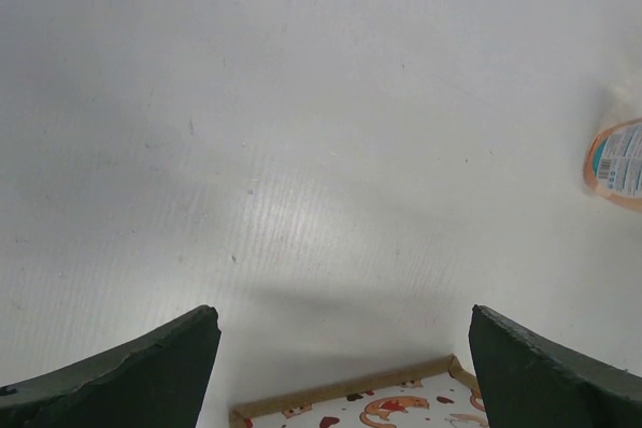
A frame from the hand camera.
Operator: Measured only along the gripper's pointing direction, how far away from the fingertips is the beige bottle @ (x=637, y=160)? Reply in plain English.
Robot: The beige bottle @ (x=637, y=160) is 9.1 inches ahead.
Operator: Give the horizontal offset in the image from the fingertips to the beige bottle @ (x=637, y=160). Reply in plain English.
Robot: About 10.2 inches right, I think.
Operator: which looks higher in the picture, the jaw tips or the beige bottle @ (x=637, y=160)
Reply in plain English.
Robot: The beige bottle @ (x=637, y=160) is higher in the picture.
